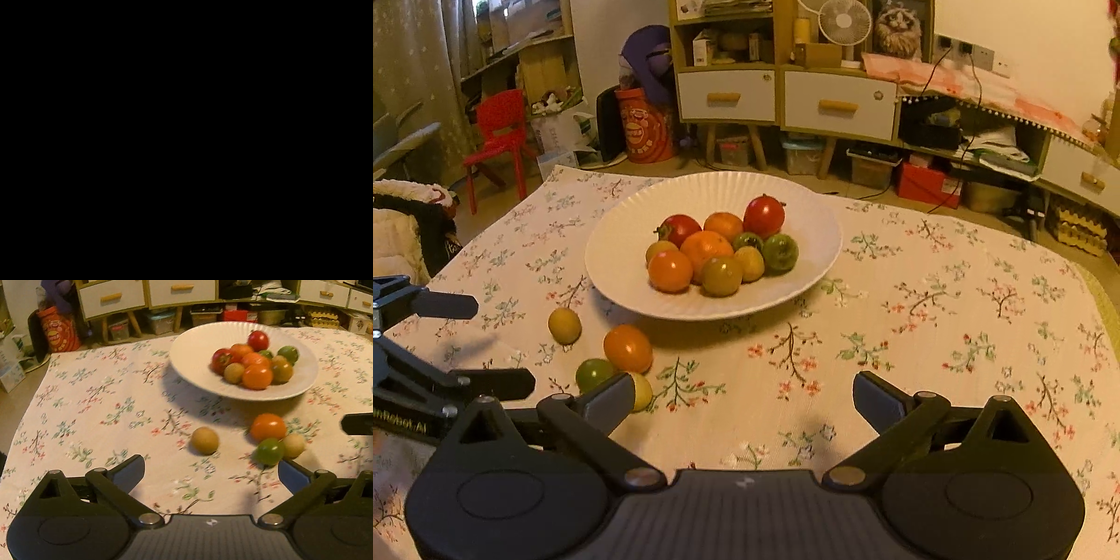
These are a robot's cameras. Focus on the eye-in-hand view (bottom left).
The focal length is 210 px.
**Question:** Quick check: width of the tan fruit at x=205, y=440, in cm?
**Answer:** 3.0

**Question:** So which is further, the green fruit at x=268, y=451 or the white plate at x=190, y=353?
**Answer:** white plate

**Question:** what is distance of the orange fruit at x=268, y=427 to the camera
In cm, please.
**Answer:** 20.7

